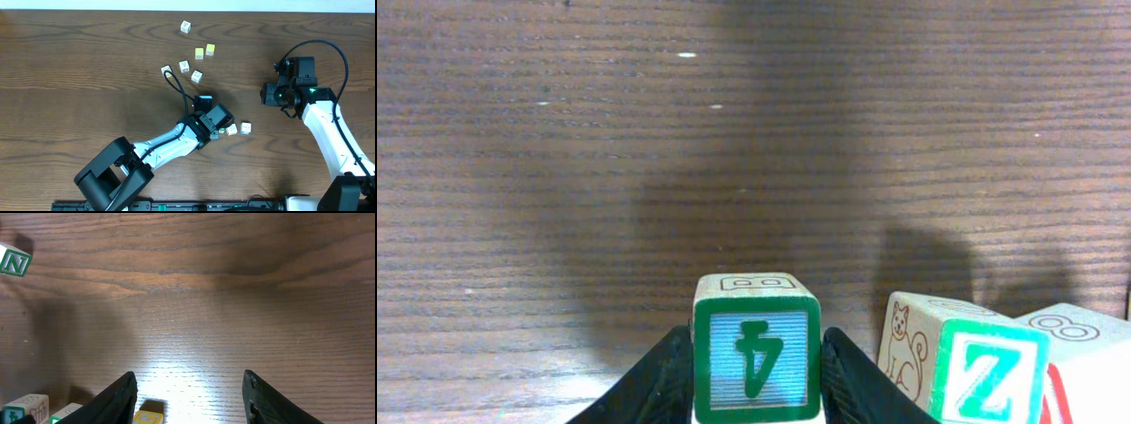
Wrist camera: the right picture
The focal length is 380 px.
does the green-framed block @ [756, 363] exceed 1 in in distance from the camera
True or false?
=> True
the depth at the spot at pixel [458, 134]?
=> 4.3 in
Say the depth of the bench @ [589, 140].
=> 4.4 in
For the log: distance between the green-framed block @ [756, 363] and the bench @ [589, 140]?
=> 3.1 in
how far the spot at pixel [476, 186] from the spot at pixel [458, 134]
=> 0.6 in
